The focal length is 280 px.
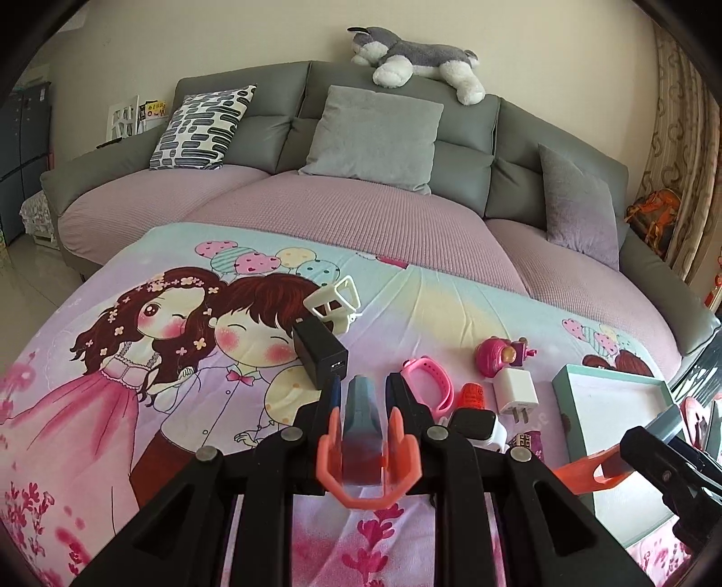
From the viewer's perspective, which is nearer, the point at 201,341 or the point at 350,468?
the point at 350,468

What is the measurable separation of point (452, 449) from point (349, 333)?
223 millimetres

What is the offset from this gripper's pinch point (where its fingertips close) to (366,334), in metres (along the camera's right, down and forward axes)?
(0.007, -0.010, 0.163)

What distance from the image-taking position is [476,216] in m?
0.823

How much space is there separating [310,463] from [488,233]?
2.460 ft

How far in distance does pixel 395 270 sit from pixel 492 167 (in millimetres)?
810

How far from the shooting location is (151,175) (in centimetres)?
72.3

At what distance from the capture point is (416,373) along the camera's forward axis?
0.865 feet

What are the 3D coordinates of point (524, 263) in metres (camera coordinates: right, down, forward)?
(0.409, -0.117, 0.598)

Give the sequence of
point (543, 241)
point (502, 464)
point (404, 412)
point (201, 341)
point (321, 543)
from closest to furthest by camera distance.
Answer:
point (502, 464) → point (404, 412) → point (321, 543) → point (201, 341) → point (543, 241)

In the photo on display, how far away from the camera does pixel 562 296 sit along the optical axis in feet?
1.596

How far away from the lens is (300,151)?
888 mm

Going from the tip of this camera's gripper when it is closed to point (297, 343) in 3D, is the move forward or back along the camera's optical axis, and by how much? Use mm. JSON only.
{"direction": "forward", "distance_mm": 116}

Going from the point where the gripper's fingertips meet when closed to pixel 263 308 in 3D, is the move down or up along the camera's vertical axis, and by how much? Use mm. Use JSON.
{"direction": "up", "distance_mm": 37}

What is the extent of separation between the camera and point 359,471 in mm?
78

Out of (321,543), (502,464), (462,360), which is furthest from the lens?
(462,360)

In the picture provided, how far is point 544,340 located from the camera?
0.328 meters

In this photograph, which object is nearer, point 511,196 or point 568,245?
point 568,245

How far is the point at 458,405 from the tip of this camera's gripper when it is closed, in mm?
145

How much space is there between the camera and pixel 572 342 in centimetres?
33.7

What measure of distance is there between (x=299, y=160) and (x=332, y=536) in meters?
1.056

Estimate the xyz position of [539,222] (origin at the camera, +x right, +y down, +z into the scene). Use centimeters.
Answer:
(65.3, -32.1, 82.2)

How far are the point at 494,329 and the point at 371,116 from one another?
769 millimetres

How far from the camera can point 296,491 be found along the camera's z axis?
0.223 ft

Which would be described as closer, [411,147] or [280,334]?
[280,334]

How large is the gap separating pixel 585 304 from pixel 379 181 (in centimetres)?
64.9

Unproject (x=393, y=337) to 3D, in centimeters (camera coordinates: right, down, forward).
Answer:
(3.6, 2.9, 29.6)
